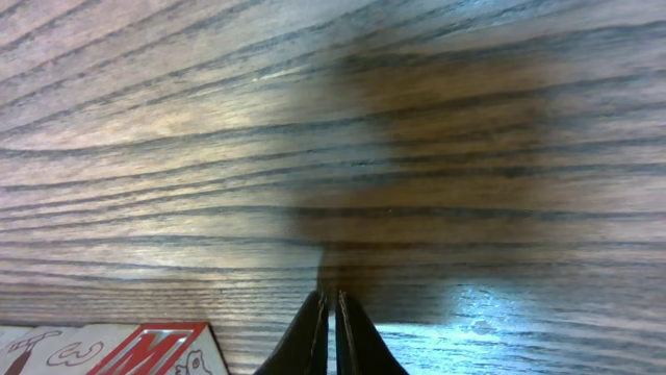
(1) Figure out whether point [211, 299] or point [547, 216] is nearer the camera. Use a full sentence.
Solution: For point [547, 216] versus point [211, 299], closer to the camera is point [547, 216].
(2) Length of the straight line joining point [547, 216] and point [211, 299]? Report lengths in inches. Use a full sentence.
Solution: Going straight from point [547, 216] to point [211, 299] covers 3.9 in.
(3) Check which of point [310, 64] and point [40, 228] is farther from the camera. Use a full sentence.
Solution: Between point [310, 64] and point [40, 228], the object deeper in the scene is point [40, 228].
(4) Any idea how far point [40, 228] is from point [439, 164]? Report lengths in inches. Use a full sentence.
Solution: Going straight from point [40, 228] to point [439, 164] covers 5.5 in.
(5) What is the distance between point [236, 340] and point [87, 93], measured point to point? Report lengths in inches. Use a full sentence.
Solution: distance from point [236, 340] to point [87, 93] is roughly 3.5 in
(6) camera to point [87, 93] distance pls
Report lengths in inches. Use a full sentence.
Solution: From the lens, point [87, 93] is about 3.8 in away.
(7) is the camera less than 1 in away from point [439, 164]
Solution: No
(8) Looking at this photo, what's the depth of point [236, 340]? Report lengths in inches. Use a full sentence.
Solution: The camera is separated from point [236, 340] by 4.4 in.
